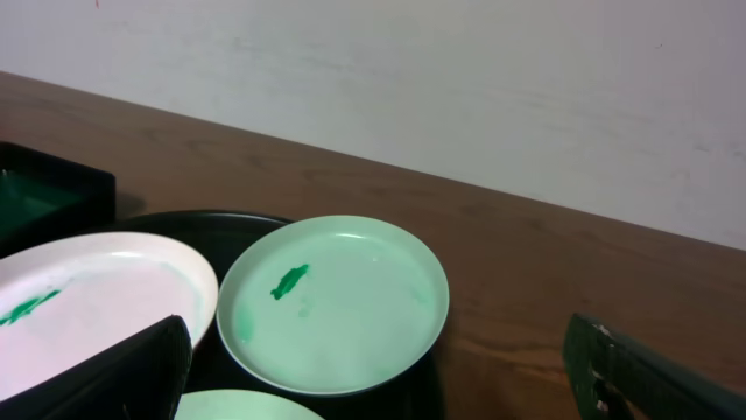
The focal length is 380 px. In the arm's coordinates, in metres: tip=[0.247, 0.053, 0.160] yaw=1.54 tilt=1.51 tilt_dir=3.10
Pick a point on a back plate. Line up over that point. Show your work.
Back plate: at (333, 303)
Where the gripper would land: below the picture
Offset right in the picture ~ -0.015 m
Offset up in the picture ~ 0.181 m
Picture right, in the arm's axes = (cos(yaw), sin(yaw)) = (cos(1.54), sin(1.54)) = (0.031, 1.000)
Picture up, in the arm's axes = (-sin(yaw), cos(yaw)) = (-1.000, 0.031)
Move = offset right * picture right + offset up * picture up = -0.015 * (0.031, 1.000) + 0.181 * (-1.000, 0.031) = (-0.181, -0.009) m
Goal = tip + move = (0.247, 0.053) + (-0.181, -0.009) = (0.066, 0.044) m
Length of the move = sqrt((-0.181)**2 + (-0.009)**2) = 0.181 m
Lined up before moving (within 0.02 m)? 0.181 >= 0.02, so no
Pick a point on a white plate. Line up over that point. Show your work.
White plate: at (93, 299)
Where the gripper would land: below the picture
Offset right in the picture ~ -0.207 m
Offset up in the picture ~ 0.163 m
Picture right, in the arm's axes = (cos(yaw), sin(yaw)) = (cos(1.54), sin(1.54)) = (0.031, 1.000)
Picture up, in the arm's axes = (-sin(yaw), cos(yaw)) = (-1.000, 0.031)
Move = offset right * picture right + offset up * picture up = -0.207 * (0.031, 1.000) + 0.163 * (-1.000, 0.031) = (-0.169, -0.202) m
Goal = tip + move = (0.247, 0.053) + (-0.169, -0.202) = (0.078, -0.149) m
Length of the move = sqrt((-0.169)**2 + (-0.202)**2) = 0.263 m
Lined up before moving (within 0.02 m)? 0.263 >= 0.02, so no
